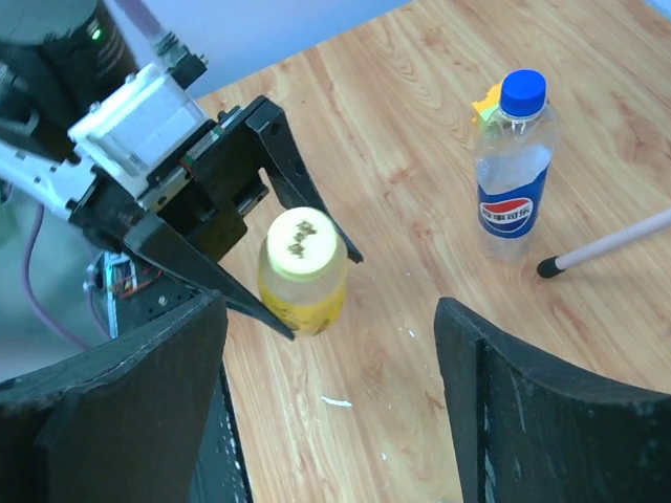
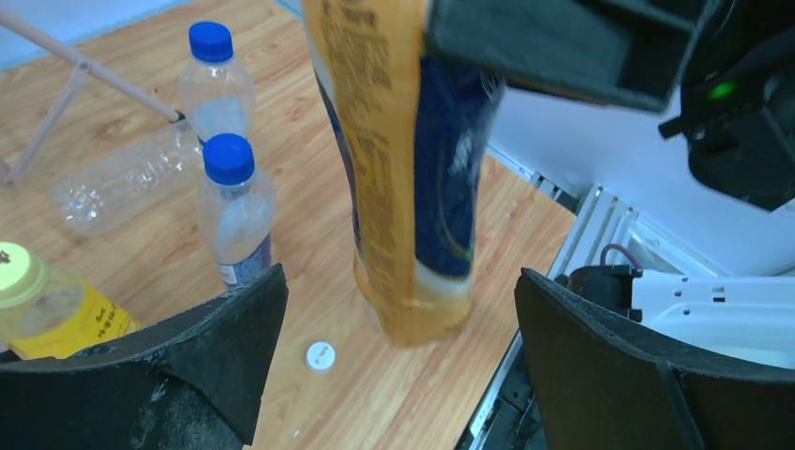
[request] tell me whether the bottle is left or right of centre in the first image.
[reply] right
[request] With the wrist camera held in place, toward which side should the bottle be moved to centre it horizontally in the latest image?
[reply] right
